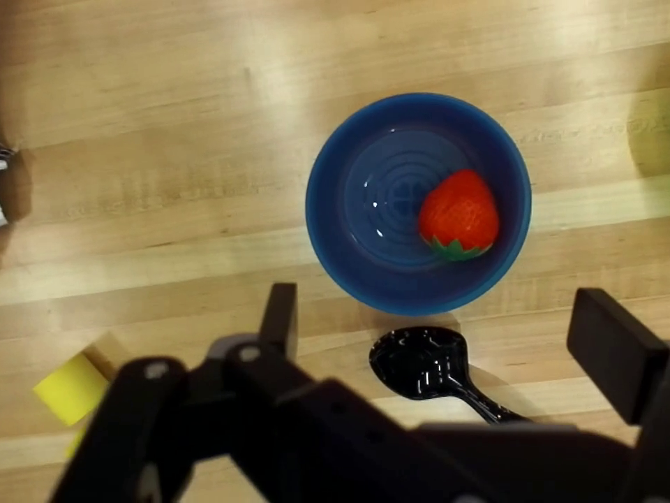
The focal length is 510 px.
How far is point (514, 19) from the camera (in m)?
0.304
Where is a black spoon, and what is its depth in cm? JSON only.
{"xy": [418, 355], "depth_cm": 32.8}
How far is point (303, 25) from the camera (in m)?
0.312
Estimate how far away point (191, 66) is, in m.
0.322
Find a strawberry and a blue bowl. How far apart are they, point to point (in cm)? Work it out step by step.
Strawberry: pixel (458, 214), depth ≈ 27.2 cm
Blue bowl: pixel (418, 137), depth ≈ 30.0 cm
Gap in the image plane ≈ 5.0 cm
Depth gap = 30.0 - 27.2 = 2.8 cm
Distance = sqrt(gap in the image plane^2 + depth gap^2) = sqrt(5.0^2 + 2.8^2) = 5.7 cm
